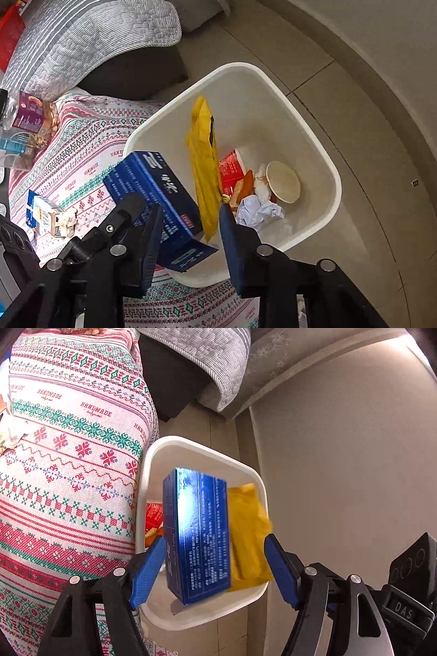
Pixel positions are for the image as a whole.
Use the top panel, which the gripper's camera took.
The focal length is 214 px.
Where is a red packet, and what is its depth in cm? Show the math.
Position in the image: (230, 169)
Edge pixels: (229, 153), (234, 190)
Size in pixels = √((234 - 229)² + (190 - 153)²) = 37 px
True size ≈ 7.9 cm
Distance = focal length × true size / size in pixels = 214 × 7.9 / 37 = 45.7 cm
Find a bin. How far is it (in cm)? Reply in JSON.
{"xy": [319, 222], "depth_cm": 17.6}
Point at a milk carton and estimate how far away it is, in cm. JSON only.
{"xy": [49, 214], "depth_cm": 32.2}
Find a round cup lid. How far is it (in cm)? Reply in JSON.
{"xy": [283, 181], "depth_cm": 36.4}
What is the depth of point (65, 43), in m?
0.322
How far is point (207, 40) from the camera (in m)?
0.599
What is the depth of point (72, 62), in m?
0.364
